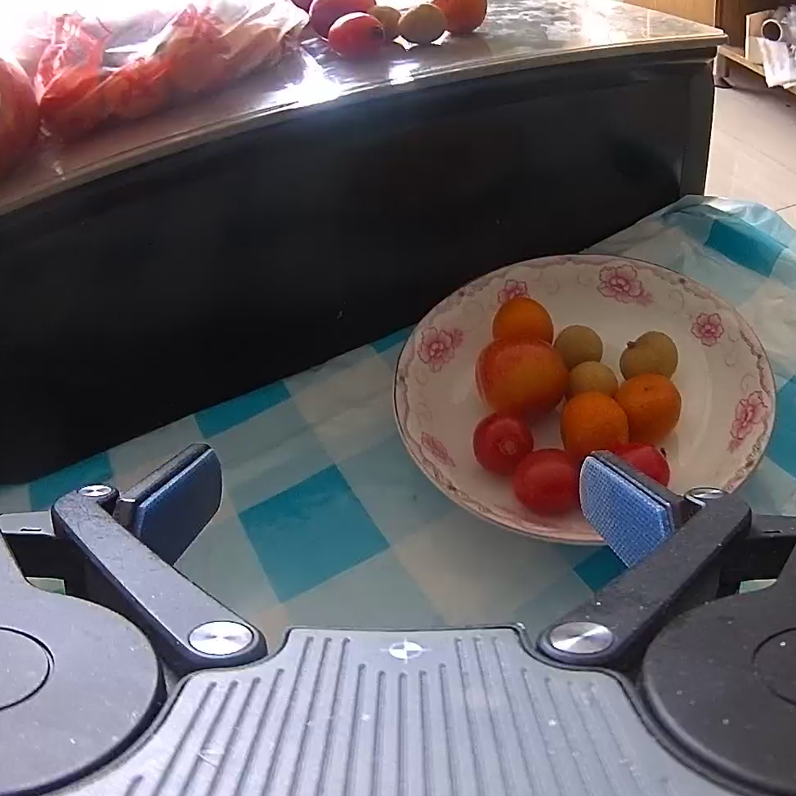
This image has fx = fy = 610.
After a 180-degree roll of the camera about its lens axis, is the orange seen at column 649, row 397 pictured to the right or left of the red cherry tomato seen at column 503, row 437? left
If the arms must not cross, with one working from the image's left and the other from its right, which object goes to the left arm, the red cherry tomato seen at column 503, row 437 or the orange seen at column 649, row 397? the red cherry tomato
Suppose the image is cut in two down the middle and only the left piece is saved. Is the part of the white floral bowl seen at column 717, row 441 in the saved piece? no
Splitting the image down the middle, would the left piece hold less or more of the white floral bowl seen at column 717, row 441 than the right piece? less
